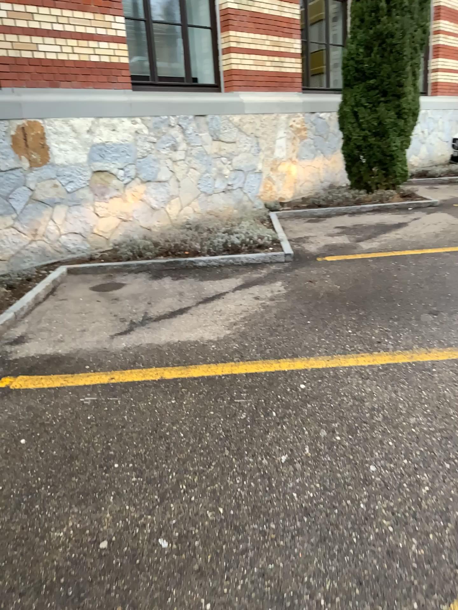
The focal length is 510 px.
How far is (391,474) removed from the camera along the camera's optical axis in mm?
1986

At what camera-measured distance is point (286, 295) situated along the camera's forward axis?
4.11 meters

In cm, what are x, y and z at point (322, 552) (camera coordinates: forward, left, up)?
(166, -31, -83)

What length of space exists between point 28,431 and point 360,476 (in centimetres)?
156

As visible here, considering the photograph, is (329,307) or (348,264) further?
(348,264)

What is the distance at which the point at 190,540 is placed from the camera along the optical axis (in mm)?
1747

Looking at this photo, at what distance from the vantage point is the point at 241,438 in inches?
90.6

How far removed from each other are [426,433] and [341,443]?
1.23ft

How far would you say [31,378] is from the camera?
294cm

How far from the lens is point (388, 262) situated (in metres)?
4.77

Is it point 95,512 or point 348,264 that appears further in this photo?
point 348,264

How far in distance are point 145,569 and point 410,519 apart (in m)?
0.92

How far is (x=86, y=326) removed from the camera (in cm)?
376

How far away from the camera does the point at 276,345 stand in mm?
3230

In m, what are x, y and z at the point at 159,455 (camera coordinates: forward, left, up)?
(2.23, 0.30, -0.69)

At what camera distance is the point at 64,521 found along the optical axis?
1.88 meters

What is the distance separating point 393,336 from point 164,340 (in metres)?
1.49

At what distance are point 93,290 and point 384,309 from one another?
2.51 meters

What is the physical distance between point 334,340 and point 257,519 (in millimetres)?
1593

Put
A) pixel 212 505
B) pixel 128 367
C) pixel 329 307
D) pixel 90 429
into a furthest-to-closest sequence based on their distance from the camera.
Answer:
pixel 329 307 > pixel 128 367 > pixel 90 429 > pixel 212 505

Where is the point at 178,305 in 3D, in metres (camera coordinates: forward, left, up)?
(4.07, 0.39, -0.05)

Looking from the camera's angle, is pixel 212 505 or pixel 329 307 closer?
pixel 212 505

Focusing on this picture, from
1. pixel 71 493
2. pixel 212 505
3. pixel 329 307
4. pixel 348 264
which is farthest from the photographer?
pixel 348 264
